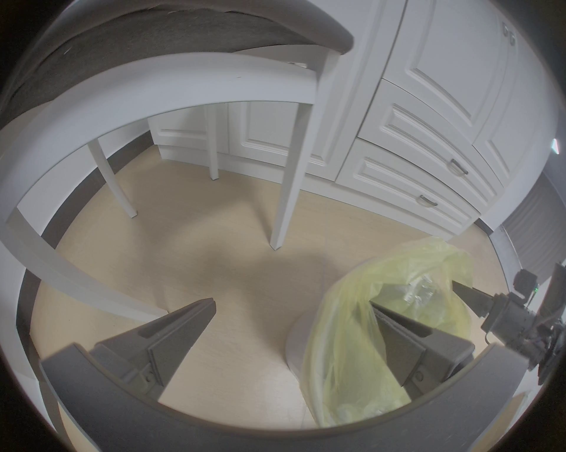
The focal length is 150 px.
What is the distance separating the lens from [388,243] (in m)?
0.51

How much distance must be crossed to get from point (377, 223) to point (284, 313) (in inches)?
20.04

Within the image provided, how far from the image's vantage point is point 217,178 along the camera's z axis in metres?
0.56

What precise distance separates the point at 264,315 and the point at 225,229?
0.25 m

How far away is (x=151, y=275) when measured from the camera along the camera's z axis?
305 millimetres

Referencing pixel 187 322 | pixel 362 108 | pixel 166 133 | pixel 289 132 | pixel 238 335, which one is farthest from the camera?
pixel 166 133

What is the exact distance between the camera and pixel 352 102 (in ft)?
1.04

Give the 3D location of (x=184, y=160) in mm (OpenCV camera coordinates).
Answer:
(-445, -299, 587)

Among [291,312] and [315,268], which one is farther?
[315,268]

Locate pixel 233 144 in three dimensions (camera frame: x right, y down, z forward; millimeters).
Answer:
(-174, -292, 486)

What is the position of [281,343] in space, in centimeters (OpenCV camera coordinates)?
(-0.2, 25.2, 27.8)

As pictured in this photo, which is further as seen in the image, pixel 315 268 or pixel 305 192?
pixel 305 192

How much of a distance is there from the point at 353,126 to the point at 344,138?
45 mm

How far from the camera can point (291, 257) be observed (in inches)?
16.26

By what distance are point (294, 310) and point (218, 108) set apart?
24.46 inches

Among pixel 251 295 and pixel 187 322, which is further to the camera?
pixel 251 295

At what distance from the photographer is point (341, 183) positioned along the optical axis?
1.716ft

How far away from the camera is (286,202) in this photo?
28.0 cm

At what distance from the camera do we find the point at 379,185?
490 mm

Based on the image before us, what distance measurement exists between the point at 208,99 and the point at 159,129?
671mm

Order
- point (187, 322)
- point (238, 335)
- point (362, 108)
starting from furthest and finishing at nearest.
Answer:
point (362, 108)
point (238, 335)
point (187, 322)

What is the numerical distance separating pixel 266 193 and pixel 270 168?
0.318 ft

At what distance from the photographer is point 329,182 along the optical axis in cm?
54.1
